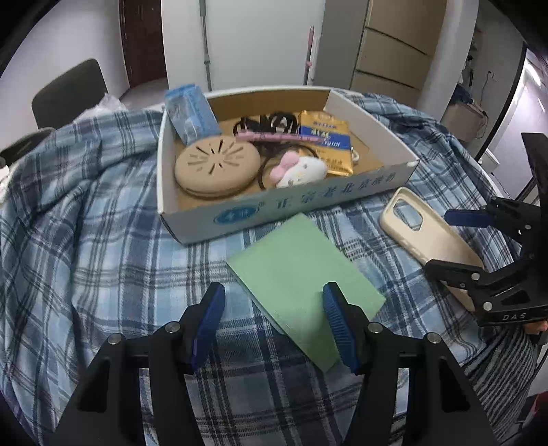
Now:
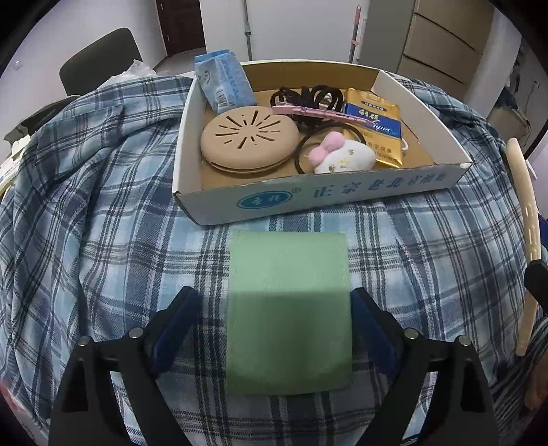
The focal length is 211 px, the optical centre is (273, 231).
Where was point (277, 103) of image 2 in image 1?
[240, 131]
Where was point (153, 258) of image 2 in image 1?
[145, 277]
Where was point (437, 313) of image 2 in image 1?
[406, 293]
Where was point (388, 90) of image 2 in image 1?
[338, 107]
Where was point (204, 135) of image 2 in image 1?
[177, 164]
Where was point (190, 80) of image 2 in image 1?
[160, 113]
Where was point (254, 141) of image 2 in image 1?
[222, 167]
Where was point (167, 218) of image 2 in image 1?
[152, 241]
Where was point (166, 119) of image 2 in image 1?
[140, 152]
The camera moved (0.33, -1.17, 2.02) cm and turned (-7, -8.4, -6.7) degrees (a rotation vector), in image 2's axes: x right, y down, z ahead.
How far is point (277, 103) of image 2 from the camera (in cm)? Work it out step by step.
Match in image 1: (240, 131)
Lens distortion: too large to triangulate
Depth by eye ≈ 16.0 cm
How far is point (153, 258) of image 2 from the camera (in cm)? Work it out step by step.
Match in image 1: (145, 277)
Lens distortion: too large to triangulate
Depth by eye ≈ 12.3 cm
